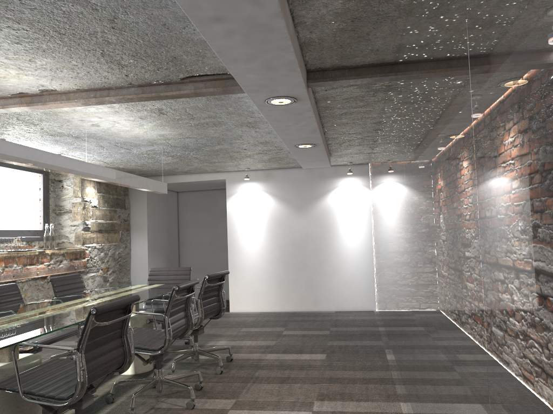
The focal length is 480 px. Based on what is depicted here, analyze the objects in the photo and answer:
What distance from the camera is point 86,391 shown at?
2.63 metres

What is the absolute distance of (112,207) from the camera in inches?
276

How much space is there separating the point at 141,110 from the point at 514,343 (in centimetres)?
334

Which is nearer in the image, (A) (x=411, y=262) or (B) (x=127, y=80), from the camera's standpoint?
(A) (x=411, y=262)

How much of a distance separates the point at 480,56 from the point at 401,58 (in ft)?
5.08

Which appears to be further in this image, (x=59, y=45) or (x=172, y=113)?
(x=172, y=113)

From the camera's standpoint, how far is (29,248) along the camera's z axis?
577 cm

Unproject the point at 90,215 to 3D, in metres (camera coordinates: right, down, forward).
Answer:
(-2.49, 0.12, 6.44)

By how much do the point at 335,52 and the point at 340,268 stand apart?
4.76 metres

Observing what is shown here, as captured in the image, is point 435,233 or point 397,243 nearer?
point 435,233

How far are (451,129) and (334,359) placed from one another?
11.0ft

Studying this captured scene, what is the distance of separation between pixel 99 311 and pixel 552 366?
2.01m

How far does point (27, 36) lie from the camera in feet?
7.60

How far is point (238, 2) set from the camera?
1.78 metres

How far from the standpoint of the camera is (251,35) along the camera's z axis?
2067 mm

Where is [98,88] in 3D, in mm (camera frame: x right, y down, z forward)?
(-1168, -775, 3133)

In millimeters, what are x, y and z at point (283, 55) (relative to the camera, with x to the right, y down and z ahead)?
(33, -733, 2310)

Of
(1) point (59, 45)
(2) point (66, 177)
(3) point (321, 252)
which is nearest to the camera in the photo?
(1) point (59, 45)

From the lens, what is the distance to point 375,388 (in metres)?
3.49

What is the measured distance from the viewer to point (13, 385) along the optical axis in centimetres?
233

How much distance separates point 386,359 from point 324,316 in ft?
7.65

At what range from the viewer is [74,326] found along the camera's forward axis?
4.16 metres

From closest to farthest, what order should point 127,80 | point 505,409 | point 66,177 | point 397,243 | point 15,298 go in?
1. point 505,409
2. point 127,80
3. point 397,243
4. point 15,298
5. point 66,177
